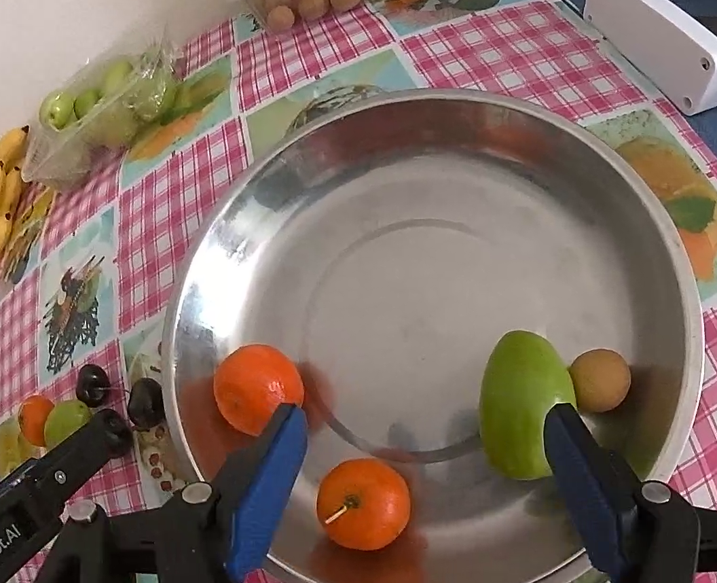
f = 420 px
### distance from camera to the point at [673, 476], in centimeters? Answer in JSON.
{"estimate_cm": 12.1}

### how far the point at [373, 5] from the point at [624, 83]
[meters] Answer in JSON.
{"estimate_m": 0.210}

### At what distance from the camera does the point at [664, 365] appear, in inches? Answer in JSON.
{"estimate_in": 4.8}

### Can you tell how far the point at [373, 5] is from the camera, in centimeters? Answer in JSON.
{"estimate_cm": 28.8}

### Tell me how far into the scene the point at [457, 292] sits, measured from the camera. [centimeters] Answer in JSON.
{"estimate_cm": 18.3}

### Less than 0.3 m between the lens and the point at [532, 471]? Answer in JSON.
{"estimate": true}

